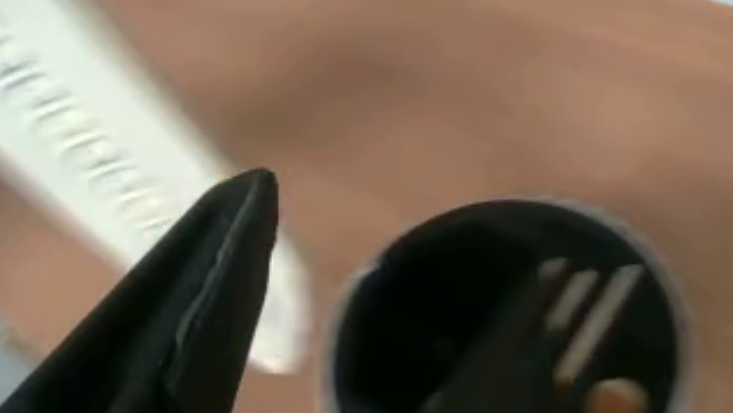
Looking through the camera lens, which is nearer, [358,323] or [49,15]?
[49,15]

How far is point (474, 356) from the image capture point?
0.291 meters

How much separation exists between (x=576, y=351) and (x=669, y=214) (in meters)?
0.320

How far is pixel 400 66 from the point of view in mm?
760

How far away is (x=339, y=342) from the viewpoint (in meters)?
0.307

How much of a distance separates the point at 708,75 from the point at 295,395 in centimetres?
44.1

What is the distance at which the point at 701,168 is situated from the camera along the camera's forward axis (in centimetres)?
57.9

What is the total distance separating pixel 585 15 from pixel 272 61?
32.3 centimetres

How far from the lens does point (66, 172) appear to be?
199 mm

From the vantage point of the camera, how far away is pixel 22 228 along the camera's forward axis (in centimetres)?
75.7

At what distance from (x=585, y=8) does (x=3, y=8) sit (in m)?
0.660

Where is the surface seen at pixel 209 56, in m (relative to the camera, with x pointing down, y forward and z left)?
(-0.158, 0.852, 0.159)

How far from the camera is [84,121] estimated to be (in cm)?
18.8

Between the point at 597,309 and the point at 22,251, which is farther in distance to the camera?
the point at 22,251

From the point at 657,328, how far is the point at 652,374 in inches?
0.75

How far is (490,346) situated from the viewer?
0.949ft

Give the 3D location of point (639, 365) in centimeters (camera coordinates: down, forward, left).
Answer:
(6.0, 27.2, -10.2)

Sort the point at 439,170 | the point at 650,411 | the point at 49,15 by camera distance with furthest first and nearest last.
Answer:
1. the point at 439,170
2. the point at 650,411
3. the point at 49,15

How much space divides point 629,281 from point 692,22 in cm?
49.3

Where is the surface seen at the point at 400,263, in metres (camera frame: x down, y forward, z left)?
(0.024, 0.325, -0.015)

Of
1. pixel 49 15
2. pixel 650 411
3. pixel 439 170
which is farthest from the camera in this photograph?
pixel 439 170

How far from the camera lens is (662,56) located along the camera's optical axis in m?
0.670
